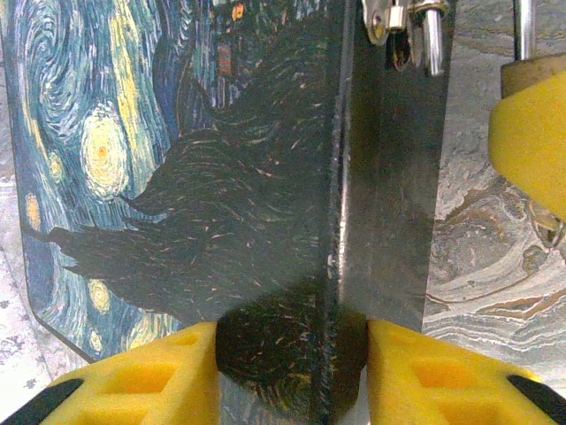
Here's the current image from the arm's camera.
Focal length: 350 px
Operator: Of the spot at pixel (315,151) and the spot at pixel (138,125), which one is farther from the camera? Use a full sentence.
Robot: Comparing the spot at pixel (315,151) and the spot at pixel (138,125), the more distant object is the spot at pixel (138,125).
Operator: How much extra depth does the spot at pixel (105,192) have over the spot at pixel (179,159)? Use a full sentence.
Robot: Along the viewing axis, the spot at pixel (105,192) lies beyond the spot at pixel (179,159) by 2.8 centimetres.
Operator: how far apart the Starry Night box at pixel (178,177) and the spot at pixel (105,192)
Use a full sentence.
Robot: The straight-line distance between the Starry Night box at pixel (178,177) and the spot at pixel (105,192) is 4.3 centimetres.
